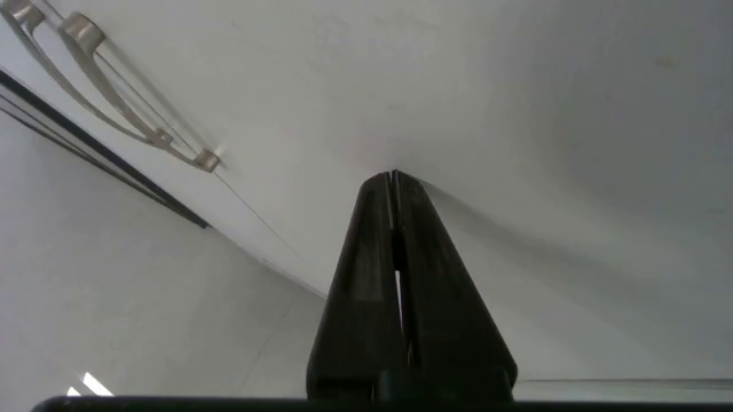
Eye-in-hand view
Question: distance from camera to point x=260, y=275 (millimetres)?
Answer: Point x=260, y=275 has a depth from the camera of 852 millimetres.

